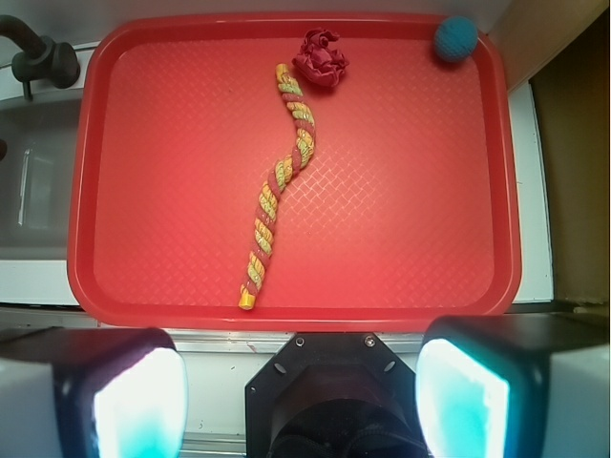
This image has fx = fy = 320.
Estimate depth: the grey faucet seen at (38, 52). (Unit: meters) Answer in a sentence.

The grey faucet seen at (38, 52) is at a depth of 0.267 m.

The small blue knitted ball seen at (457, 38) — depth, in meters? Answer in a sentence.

From where the picture was taken, the small blue knitted ball seen at (457, 38) is about 0.272 m away.

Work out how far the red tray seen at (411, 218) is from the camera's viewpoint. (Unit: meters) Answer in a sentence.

The red tray seen at (411, 218) appears at a camera distance of 0.282 m.

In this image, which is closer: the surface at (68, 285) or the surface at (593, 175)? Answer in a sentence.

In this photo, of the surface at (68, 285) and the surface at (593, 175), the one closer to the camera is the surface at (593, 175).

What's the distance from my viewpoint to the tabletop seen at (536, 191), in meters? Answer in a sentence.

The camera sees the tabletop seen at (536, 191) at a depth of 0.285 m.

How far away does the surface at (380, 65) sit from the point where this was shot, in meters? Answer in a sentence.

The camera sees the surface at (380, 65) at a depth of 0.295 m.

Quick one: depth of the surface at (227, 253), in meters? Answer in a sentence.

The distance from the camera to the surface at (227, 253) is 0.281 m.

